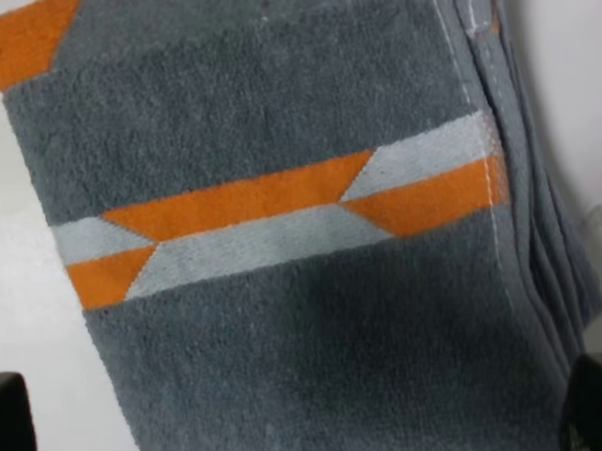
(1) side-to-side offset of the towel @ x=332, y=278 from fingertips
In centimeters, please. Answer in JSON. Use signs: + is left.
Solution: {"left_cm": -1.6}
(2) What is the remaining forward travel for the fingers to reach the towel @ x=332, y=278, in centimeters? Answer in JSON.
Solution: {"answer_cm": 7.8}
